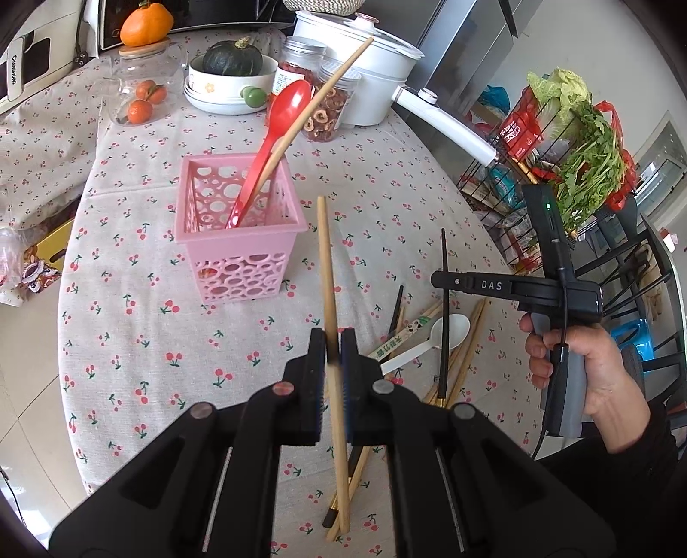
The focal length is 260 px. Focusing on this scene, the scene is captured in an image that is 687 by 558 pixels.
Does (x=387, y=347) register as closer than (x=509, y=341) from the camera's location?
Yes

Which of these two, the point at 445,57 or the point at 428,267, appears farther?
the point at 445,57

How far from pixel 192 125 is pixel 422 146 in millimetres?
433

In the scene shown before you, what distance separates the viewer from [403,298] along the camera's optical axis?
0.906 ft

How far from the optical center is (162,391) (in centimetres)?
15.8

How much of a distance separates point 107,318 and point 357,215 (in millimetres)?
294

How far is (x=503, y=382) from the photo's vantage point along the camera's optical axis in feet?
0.817

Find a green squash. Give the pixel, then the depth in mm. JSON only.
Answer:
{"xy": [232, 65], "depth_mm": 283}

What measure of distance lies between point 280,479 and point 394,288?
0.712 feet

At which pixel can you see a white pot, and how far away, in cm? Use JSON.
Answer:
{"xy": [386, 77], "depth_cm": 32.9}

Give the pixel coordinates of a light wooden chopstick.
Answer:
(324, 258)

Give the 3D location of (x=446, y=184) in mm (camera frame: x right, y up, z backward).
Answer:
(210, 158, -436)

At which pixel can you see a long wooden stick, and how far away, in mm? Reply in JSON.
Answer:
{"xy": [314, 103], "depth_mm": 157}

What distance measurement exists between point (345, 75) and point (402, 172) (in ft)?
0.607

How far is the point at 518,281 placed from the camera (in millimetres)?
158

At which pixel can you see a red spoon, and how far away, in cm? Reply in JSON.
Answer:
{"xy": [288, 107], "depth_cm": 15.9}

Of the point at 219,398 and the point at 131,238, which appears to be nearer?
the point at 219,398

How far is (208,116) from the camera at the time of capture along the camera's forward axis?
0.328 metres

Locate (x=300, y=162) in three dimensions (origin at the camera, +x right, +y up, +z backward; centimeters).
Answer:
(-4.2, 14.4, -33.3)

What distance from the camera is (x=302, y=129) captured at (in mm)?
371

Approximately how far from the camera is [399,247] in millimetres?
313

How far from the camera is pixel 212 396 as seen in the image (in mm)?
172

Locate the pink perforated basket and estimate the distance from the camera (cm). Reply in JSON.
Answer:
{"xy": [241, 241], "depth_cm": 14.6}
